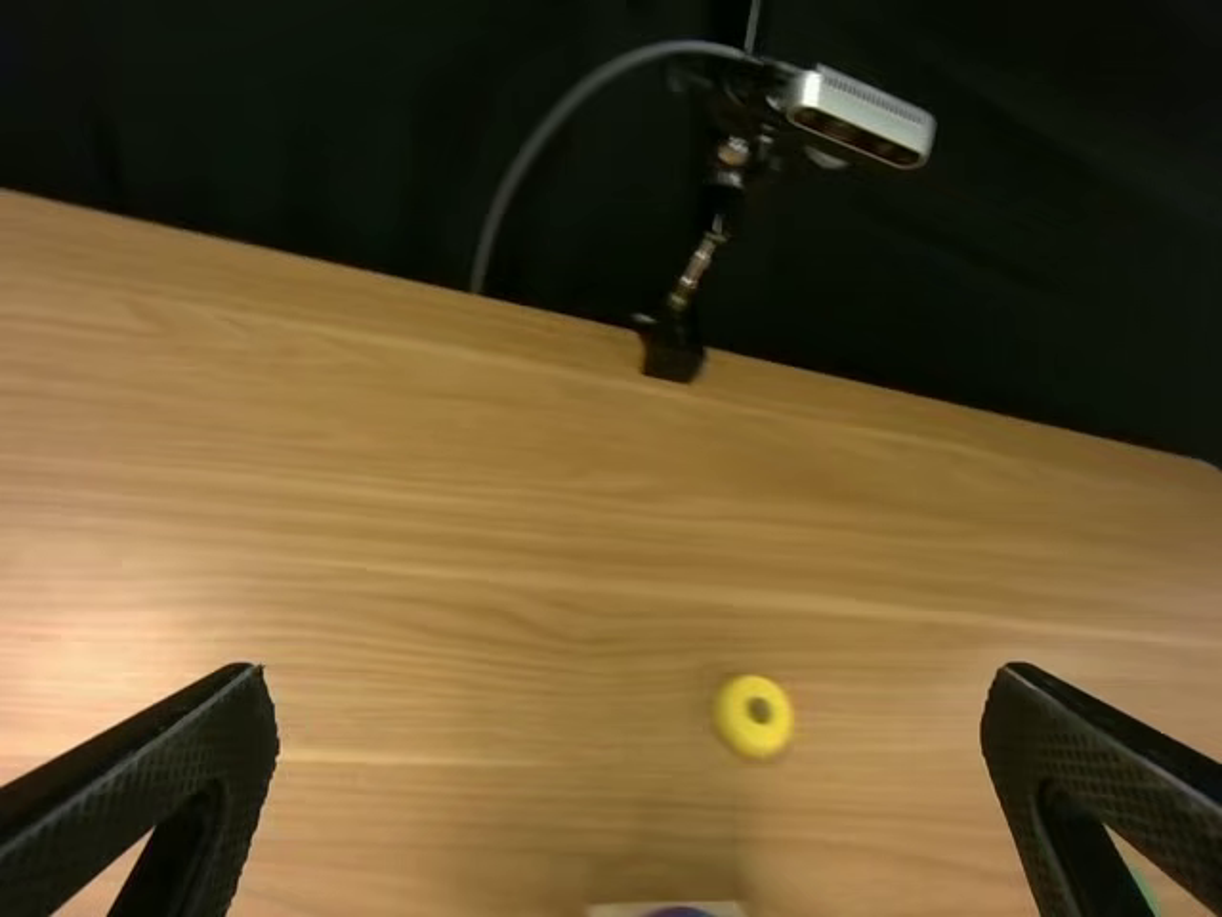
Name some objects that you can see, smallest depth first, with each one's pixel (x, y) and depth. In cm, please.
1. silver depth camera: [841, 111]; 38.2 cm
2. black clamp mount: [751, 144]; 43.6 cm
3. yellow ring: [753, 715]; 45.9 cm

